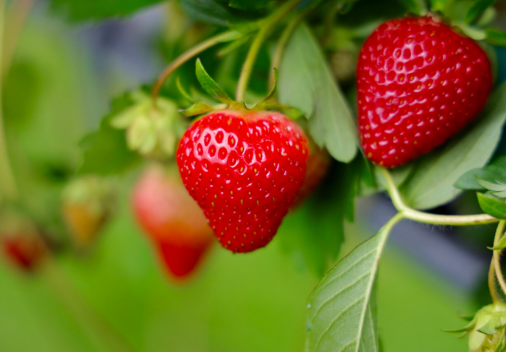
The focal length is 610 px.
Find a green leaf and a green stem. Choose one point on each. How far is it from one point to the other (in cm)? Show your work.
Green leaf: at (316, 95), depth ~ 16.6 cm
Green stem: at (431, 216), depth ~ 15.0 cm
Difference in the image plane ~ 4.1 cm
Depth difference = 16.6 - 15.0 = 1.6 cm
Distance = sqrt(difference in the image plane**2 + depth difference**2) = sqrt(4.1**2 + 1.6**2) = 4.4 cm
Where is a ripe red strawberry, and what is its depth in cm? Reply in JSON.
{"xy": [417, 88], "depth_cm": 15.6}
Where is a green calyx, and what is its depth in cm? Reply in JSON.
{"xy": [229, 101], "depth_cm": 15.8}
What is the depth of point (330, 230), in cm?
18.6
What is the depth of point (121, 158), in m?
0.22
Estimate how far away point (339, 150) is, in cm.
16.2
